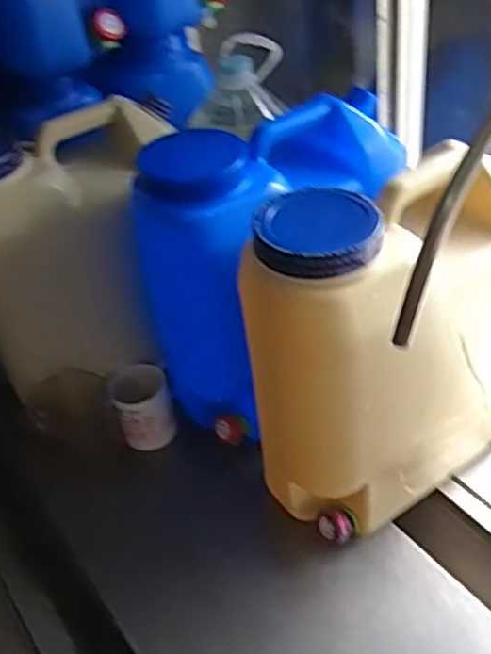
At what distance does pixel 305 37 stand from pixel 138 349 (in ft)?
2.82

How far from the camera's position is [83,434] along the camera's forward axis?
1018mm

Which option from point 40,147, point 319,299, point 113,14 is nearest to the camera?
point 319,299

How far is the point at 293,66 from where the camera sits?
1509 mm

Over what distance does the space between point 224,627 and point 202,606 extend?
1.66 inches

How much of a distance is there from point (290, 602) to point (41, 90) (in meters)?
0.76

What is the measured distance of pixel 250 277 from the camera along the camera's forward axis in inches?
26.17

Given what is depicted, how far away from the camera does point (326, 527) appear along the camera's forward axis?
2.723ft

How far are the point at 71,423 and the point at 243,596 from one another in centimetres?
35.4

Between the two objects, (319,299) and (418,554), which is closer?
(319,299)

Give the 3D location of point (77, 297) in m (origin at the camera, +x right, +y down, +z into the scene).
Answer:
(-0.223, -0.039, 0.936)

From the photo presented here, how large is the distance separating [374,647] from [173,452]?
1.264 feet

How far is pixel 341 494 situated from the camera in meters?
0.77

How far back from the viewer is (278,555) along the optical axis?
889mm

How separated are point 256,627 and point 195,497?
0.679 ft

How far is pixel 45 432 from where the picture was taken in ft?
3.34

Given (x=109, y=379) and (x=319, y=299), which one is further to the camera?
(x=109, y=379)

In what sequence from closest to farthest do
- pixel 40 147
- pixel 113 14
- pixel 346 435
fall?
pixel 346 435 → pixel 40 147 → pixel 113 14

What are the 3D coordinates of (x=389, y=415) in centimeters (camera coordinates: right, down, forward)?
(14.4, 8.8, 69.2)

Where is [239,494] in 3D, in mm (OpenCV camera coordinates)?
(-7, 228, 954)

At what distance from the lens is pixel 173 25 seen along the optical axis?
3.406 ft

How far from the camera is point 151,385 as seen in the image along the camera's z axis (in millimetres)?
1026
